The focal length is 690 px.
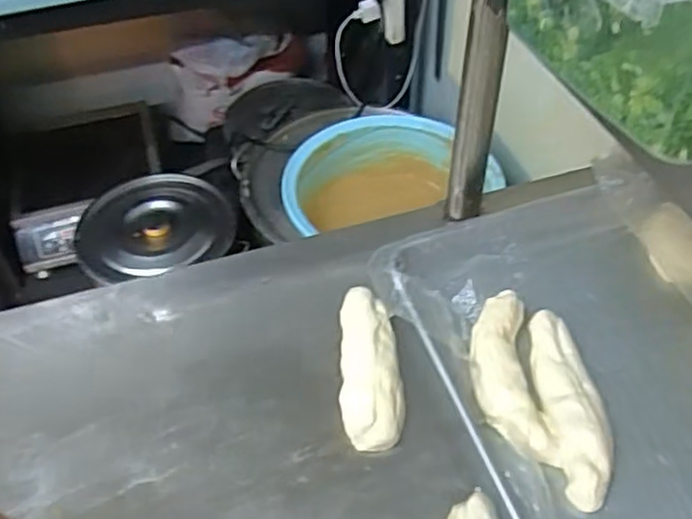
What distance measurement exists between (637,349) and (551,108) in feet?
2.135

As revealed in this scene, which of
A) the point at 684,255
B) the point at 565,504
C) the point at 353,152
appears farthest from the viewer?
the point at 353,152

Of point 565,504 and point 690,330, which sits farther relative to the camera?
point 690,330

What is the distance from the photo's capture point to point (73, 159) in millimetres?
1802

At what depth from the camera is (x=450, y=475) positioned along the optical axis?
0.564 metres

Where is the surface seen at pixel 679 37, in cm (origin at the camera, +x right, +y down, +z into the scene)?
(15.7, -10.4, 32.5)

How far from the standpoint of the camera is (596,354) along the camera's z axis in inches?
25.66

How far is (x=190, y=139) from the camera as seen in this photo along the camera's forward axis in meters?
1.945

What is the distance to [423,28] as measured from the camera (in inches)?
53.78

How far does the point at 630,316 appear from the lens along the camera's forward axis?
0.676m

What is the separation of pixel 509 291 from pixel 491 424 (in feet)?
0.455

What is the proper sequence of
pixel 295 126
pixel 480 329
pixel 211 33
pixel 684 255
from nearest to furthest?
pixel 480 329 < pixel 684 255 < pixel 295 126 < pixel 211 33

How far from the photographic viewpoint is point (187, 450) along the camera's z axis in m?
0.586

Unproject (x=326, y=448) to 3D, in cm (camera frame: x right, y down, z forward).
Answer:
(-1.6, 15.9, 58.3)

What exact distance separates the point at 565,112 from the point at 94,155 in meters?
1.196

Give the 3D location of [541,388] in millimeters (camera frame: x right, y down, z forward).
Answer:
(169, 112, 600)

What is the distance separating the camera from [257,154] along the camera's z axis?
146.9 centimetres

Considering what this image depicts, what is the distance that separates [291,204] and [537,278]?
0.651m

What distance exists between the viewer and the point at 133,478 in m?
0.571

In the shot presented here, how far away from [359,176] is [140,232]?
457 millimetres

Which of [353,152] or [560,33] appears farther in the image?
[353,152]

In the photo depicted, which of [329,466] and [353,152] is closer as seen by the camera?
[329,466]

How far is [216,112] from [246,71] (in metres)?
0.138
